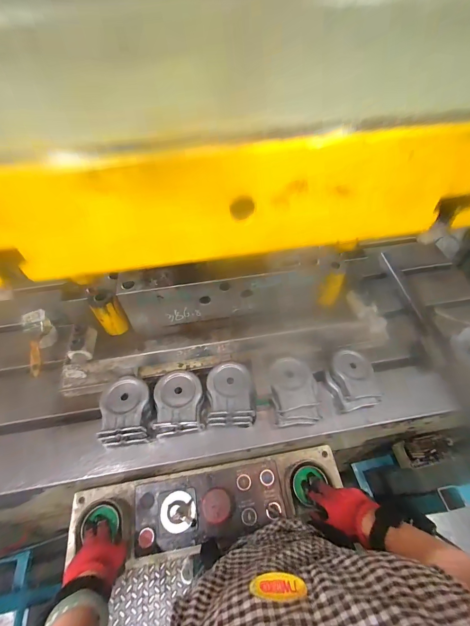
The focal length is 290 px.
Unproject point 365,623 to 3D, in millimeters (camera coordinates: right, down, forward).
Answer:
(93, 222, 205)

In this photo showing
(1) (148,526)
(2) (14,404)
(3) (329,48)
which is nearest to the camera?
(3) (329,48)

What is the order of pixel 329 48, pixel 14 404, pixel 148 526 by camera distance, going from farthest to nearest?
pixel 14 404, pixel 148 526, pixel 329 48

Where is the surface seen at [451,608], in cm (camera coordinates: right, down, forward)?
(15.2, 20.8, 20.2)

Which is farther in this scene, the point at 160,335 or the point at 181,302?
the point at 160,335

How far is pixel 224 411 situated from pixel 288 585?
326 mm

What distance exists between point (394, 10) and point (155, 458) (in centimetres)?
88.1

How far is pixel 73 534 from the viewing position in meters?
0.552

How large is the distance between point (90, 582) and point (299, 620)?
1.147ft

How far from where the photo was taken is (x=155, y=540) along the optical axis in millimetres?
552

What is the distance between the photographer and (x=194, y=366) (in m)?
0.669

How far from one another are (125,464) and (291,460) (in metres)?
0.354

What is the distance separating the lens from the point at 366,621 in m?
0.206

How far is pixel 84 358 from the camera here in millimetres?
567

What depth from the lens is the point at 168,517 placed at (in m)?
0.566

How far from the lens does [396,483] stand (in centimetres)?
156.0

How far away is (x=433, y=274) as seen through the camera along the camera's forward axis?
1019 millimetres

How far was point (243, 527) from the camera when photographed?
1.835 ft

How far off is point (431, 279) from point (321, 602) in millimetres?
1076

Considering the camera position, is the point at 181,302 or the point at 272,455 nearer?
the point at 181,302

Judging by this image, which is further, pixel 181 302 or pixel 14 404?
pixel 14 404

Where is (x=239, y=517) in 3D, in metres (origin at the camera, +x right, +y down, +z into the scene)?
(0.008, 0.402, 0.564)

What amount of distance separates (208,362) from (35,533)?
95.5 cm
